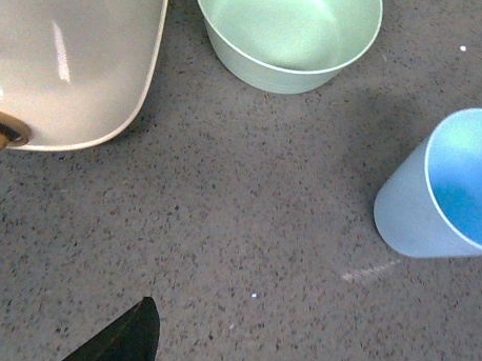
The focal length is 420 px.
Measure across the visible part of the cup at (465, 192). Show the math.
Physical span ≈ 7.6 cm
Edge pixels: (463, 111), (467, 255)
Span in pixels = √((467 - 463)² + (255 - 111)²) = 144 px
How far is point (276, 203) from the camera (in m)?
0.27
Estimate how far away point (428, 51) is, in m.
0.34
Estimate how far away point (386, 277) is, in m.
0.27
